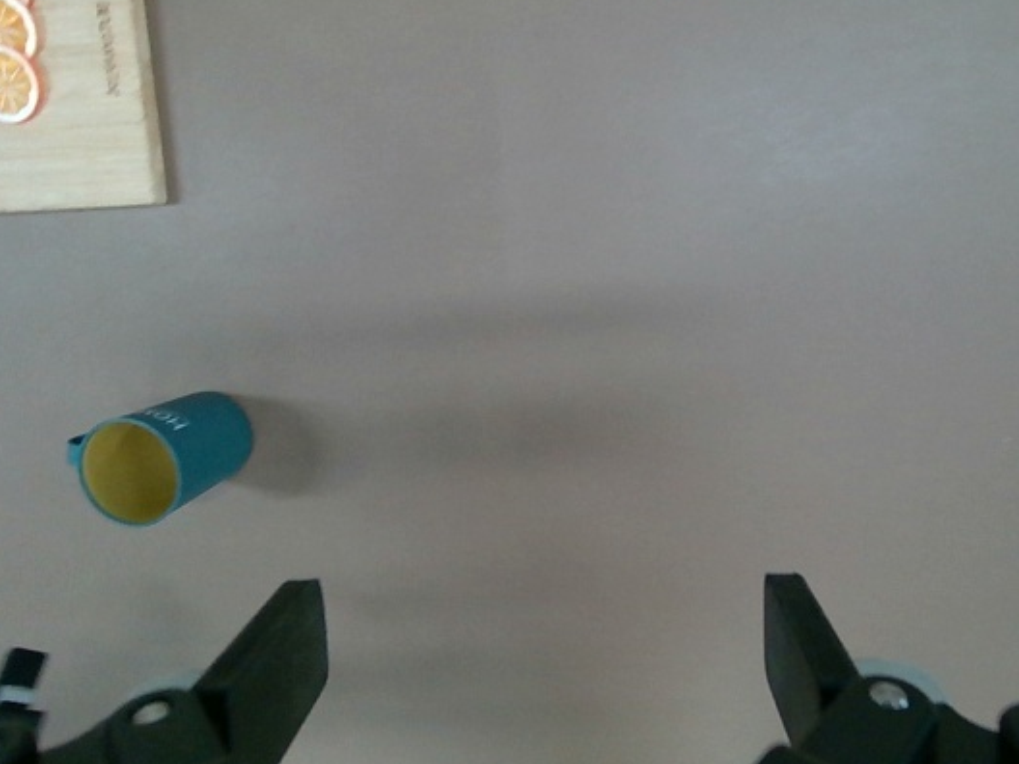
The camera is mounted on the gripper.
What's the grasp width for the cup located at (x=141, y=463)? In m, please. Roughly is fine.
roughly 0.07 m
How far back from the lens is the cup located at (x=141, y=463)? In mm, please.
The depth is 571 mm.
